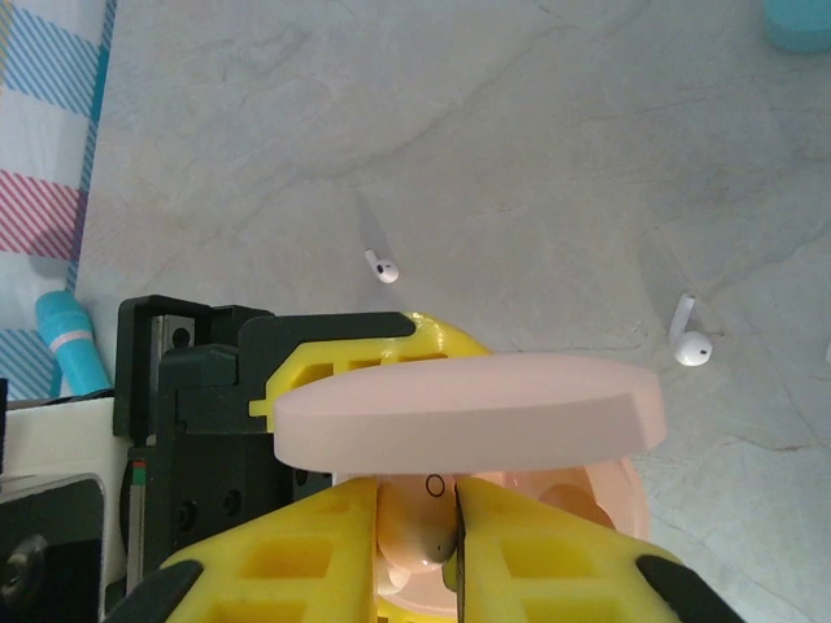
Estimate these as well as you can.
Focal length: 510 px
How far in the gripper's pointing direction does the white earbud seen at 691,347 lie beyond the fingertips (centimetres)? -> 13.0 cm
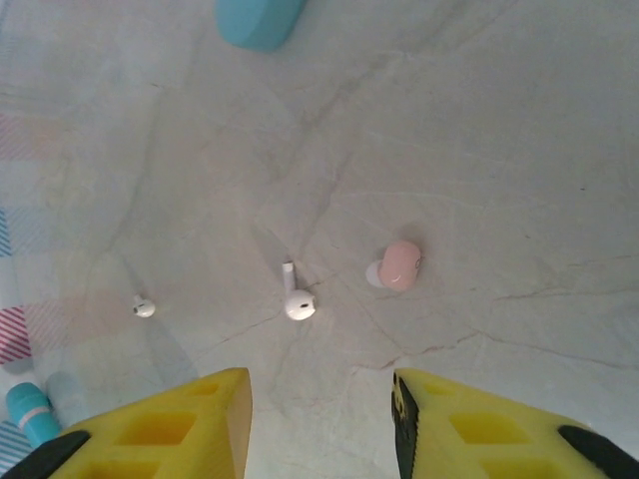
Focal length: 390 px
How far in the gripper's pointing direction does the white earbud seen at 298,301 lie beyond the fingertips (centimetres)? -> 10.1 cm
